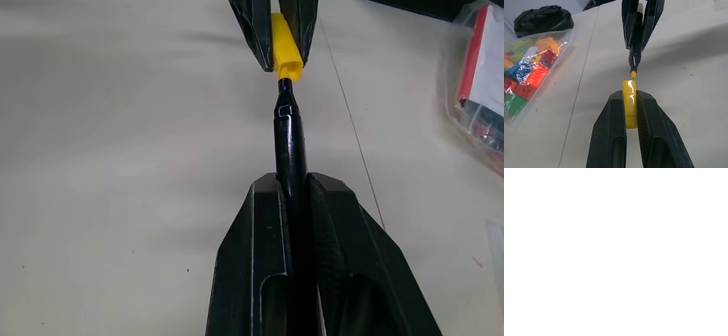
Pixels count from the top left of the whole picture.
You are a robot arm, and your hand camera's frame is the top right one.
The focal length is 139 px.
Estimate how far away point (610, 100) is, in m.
0.080
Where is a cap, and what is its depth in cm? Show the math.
Pixel: (630, 101)
Edge pixels: (628, 80), (630, 128)
Size in the image = √((630 − 628)² + (128 − 80)²) = 48 px
True size ≈ 3.2 cm
Depth = focal length × true size / size in the image = 139 × 3.2 / 48 = 9.3 cm
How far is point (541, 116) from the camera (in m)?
0.276
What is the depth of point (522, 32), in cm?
47.8
